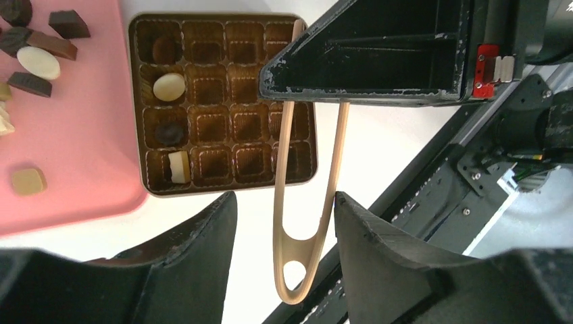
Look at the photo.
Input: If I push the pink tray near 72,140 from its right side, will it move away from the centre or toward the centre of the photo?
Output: away from the centre
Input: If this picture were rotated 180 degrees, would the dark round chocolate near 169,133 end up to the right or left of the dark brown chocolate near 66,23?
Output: left
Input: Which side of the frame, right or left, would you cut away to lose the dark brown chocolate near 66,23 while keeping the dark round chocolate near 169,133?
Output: left
